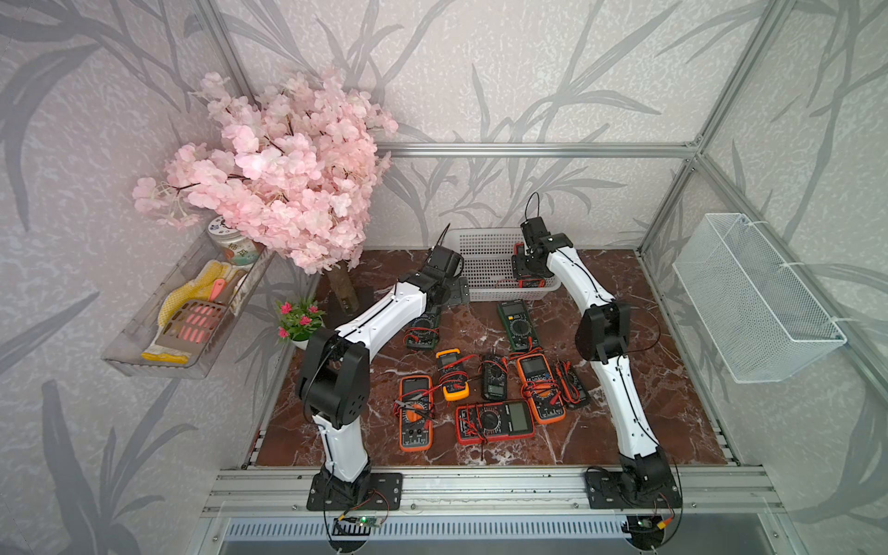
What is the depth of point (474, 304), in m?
1.078
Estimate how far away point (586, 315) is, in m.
0.672
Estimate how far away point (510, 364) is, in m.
0.952
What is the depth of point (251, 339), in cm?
90.3
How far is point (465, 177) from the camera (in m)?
1.057
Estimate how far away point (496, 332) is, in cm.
102.1
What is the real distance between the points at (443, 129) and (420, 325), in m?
0.556
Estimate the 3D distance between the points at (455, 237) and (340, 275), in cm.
39.2
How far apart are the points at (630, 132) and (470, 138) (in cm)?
44.8
